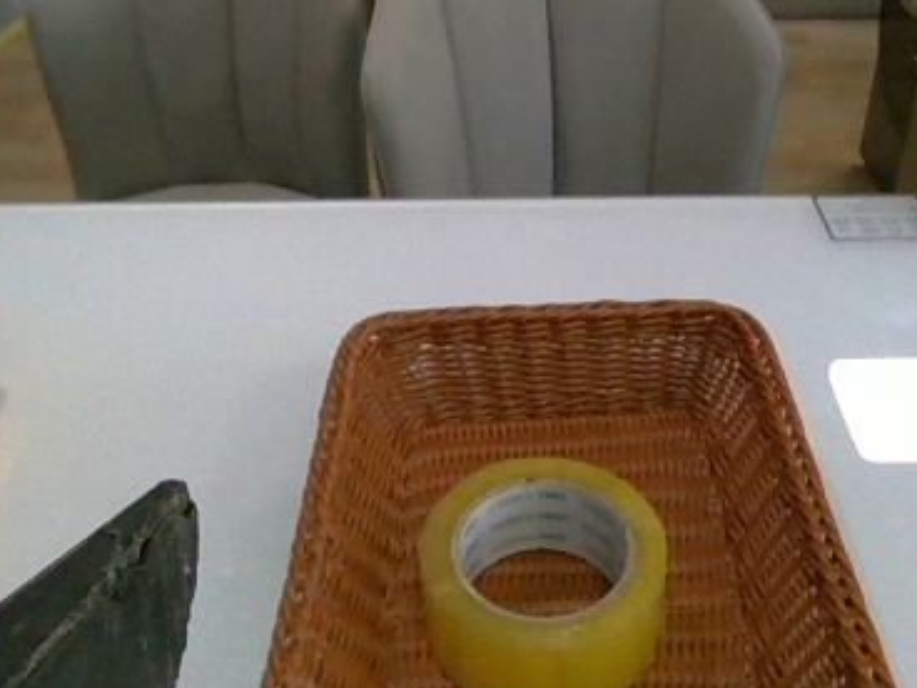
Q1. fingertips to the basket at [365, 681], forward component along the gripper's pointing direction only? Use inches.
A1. 8.4 in along the approach axis.

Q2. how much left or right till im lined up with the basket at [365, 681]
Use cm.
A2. Just about 7.9 cm left.

